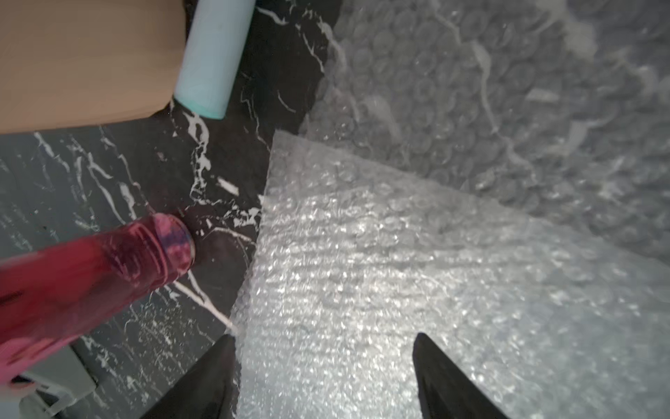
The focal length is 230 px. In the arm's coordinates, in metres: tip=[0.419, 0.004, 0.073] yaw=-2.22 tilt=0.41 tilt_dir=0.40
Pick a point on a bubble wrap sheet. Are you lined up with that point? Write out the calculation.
Bubble wrap sheet: at (389, 256)
Where the gripper would land: (359, 274)
Error right in the picture ≈ 0.017 m
Error up in the picture ≈ 0.014 m
Picture right, in the arm's axes = (cos(yaw), sin(yaw)) = (cos(-2.22), sin(-2.22)) = (-0.605, -0.797)
Picture up, in the arm's axes = (-sin(yaw), cos(yaw)) = (0.797, -0.605)
Move = error right * picture right + error up * picture up = 0.017 * (-0.605, -0.797) + 0.014 * (0.797, -0.605) = (0.001, -0.022) m
New position = tip + move = (0.419, 0.004) + (0.001, -0.022) = (0.420, -0.018) m
Distance to move = sqrt(0.001^2 + (-0.022)^2) = 0.022 m
Lined up (within 0.02 m)? 0.022 >= 0.02, so no
